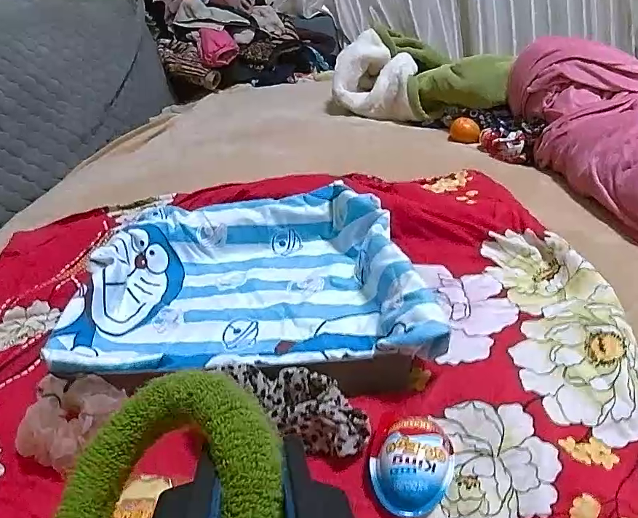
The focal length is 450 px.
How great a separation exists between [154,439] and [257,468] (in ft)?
0.140

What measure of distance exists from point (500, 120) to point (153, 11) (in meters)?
1.707

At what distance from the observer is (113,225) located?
639 mm

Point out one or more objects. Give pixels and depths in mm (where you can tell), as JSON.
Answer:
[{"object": "blue egg", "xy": [411, 465], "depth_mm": 231}, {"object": "green ring", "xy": [249, 481]}, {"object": "red floral blanket", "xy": [623, 465], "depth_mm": 231}]

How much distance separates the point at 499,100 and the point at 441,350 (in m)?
0.748

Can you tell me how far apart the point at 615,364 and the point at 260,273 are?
1.177 feet

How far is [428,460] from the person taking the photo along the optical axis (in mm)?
233

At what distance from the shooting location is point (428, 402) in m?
0.308

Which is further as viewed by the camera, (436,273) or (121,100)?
(121,100)

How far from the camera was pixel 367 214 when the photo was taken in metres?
0.468

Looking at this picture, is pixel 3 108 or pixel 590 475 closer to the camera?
pixel 590 475

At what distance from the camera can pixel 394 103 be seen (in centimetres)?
102.3

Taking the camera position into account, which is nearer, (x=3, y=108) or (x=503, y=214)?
(x=503, y=214)

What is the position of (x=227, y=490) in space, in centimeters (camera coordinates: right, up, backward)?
(-1.9, -5.1, -8.7)

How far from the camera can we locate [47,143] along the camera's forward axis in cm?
99.1

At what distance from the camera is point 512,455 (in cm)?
25.5

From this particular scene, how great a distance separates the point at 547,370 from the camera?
1.032 feet

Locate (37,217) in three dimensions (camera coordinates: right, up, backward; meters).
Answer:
(-0.546, 0.102, -0.756)
